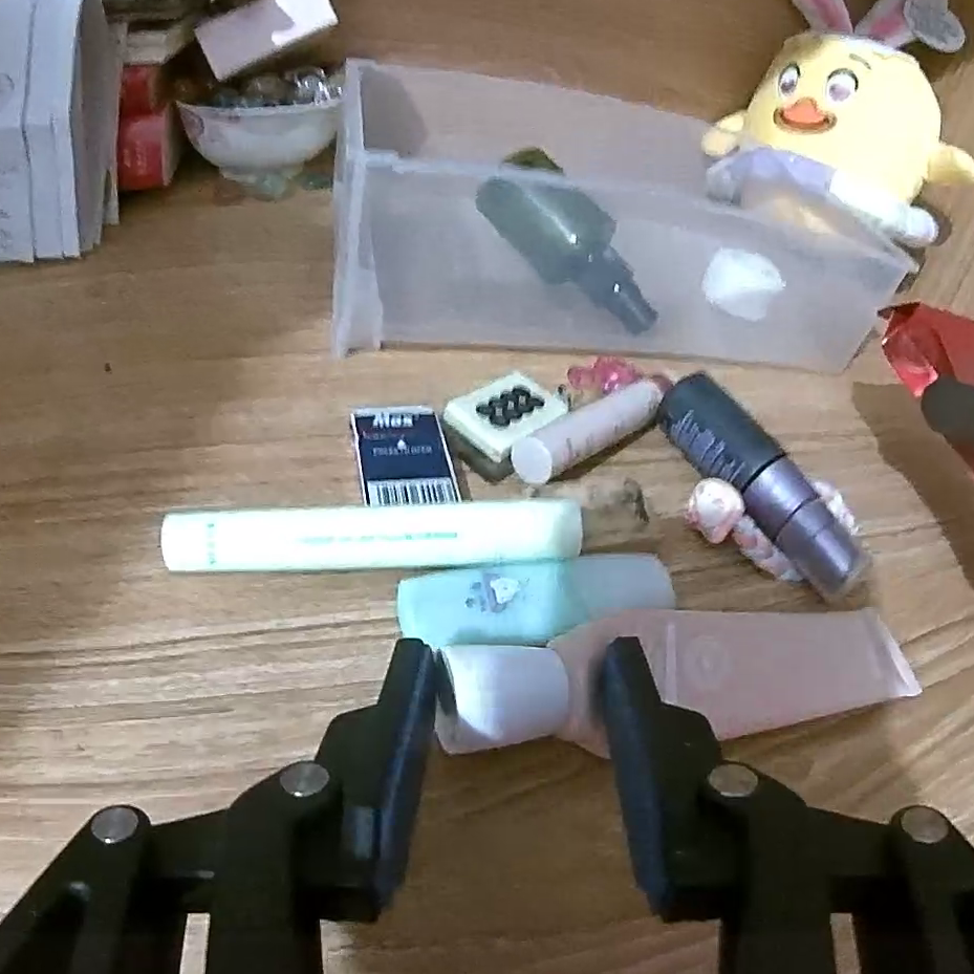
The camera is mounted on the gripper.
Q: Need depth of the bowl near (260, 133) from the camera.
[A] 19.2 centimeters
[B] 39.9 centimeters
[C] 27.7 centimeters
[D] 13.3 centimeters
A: [C] 27.7 centimeters
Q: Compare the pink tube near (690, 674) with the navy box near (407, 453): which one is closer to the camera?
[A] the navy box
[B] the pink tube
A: [B] the pink tube
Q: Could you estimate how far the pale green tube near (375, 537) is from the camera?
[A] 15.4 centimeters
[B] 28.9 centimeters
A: [A] 15.4 centimeters
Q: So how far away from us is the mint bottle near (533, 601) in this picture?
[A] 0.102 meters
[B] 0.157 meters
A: [B] 0.157 meters
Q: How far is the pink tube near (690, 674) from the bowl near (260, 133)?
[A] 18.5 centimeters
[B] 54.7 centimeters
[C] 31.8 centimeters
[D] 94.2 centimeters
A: [C] 31.8 centimeters
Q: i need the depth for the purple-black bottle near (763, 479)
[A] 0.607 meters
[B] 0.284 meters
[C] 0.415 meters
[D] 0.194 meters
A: [D] 0.194 meters
